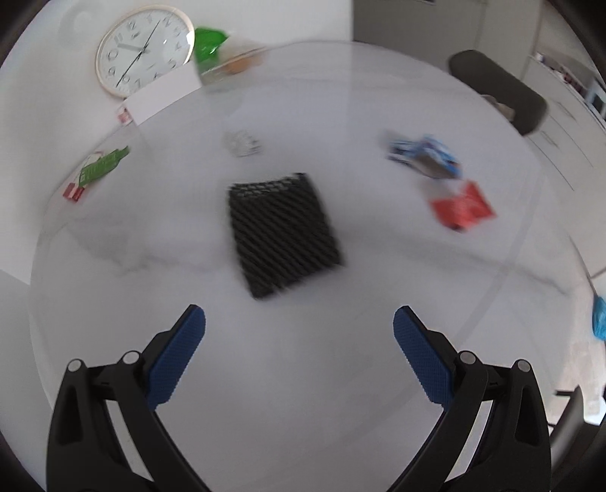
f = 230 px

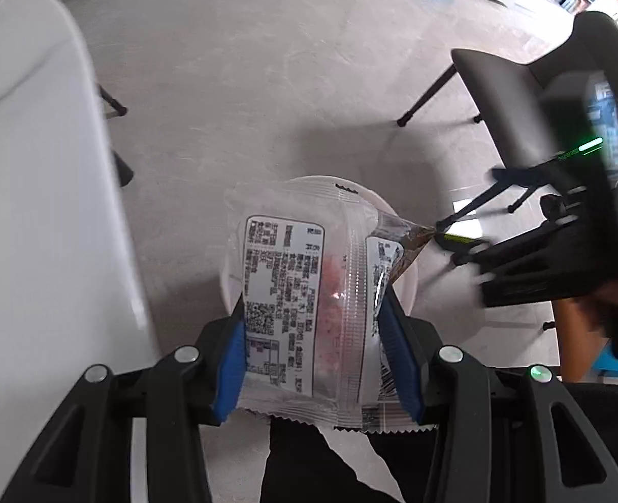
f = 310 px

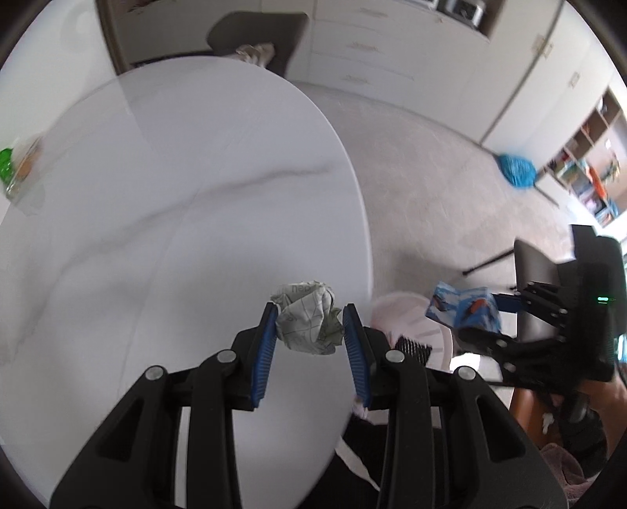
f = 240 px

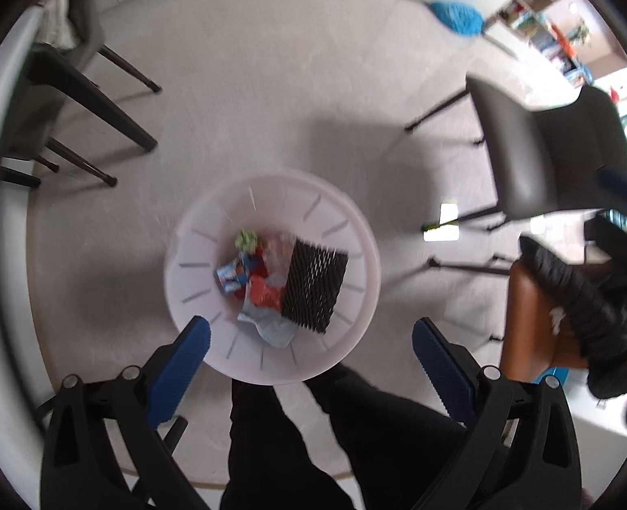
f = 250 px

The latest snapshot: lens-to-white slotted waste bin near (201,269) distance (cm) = 34.1
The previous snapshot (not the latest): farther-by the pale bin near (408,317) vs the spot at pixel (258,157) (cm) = 25.9
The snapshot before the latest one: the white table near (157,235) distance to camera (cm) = 24.0
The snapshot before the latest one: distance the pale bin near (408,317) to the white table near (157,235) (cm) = 55.6
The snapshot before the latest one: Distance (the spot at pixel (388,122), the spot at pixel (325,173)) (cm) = 162.8
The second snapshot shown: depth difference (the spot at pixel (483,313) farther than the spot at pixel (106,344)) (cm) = 90.6
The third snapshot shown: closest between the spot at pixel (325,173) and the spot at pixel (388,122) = spot at pixel (325,173)
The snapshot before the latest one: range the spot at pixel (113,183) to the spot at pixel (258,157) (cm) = 23.2
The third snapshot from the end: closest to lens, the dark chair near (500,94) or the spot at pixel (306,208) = spot at pixel (306,208)
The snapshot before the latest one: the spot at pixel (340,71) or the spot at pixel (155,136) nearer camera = spot at pixel (155,136)
